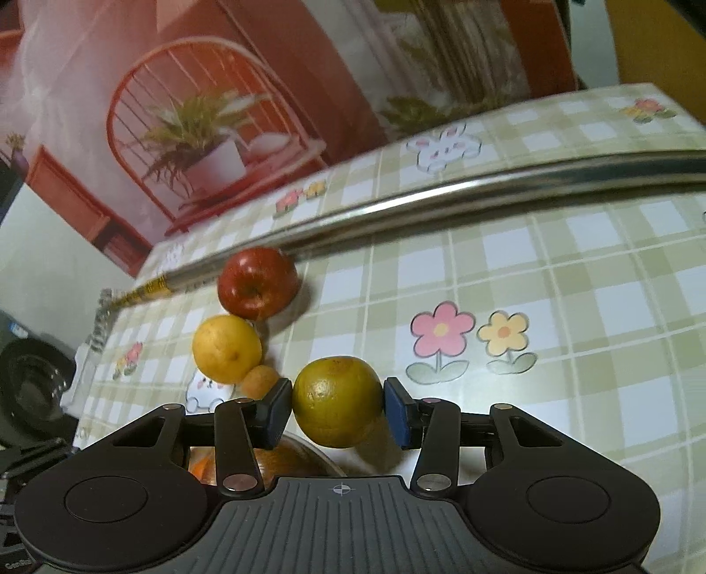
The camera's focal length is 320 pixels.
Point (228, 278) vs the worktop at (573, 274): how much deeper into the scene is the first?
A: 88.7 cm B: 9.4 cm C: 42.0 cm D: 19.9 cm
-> B
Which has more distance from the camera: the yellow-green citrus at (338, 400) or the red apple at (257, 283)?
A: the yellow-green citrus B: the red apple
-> B
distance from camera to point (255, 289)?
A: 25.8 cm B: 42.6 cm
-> A
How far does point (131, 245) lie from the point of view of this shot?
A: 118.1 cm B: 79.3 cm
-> B
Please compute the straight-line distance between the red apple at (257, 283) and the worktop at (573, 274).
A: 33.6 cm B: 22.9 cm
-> B
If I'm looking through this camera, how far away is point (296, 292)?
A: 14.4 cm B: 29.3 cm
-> B
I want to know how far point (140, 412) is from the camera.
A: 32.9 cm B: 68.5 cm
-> A
